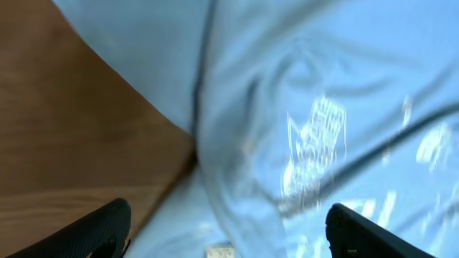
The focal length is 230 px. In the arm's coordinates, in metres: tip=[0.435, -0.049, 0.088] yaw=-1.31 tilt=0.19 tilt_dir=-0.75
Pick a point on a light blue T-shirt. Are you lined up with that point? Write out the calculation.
Light blue T-shirt: pixel (306, 85)
Spot straight below the gripper: (209, 130)
Gap right in the image: about 0.076 m
Gap up in the image: about 0.034 m
Image right, in the arm's axes = (cos(yaw), sin(yaw)) = (cos(-1.31), sin(-1.31)) = (0.258, -0.966)
Image up, in the arm's axes = (-sin(yaw), cos(yaw)) = (0.966, 0.258)
Move = gap right * image right + gap up * image up = 0.076 * (0.258, -0.966) + 0.034 * (0.966, 0.258) = (0.052, -0.065) m
Goal = tip + move = (0.435, -0.049) + (0.052, -0.065) = (0.487, -0.114) m
Distance to move = sqrt(0.052^2 + (-0.065)^2) = 0.083 m
Lined up (within 0.02 m)? 0.083 >= 0.02, so no
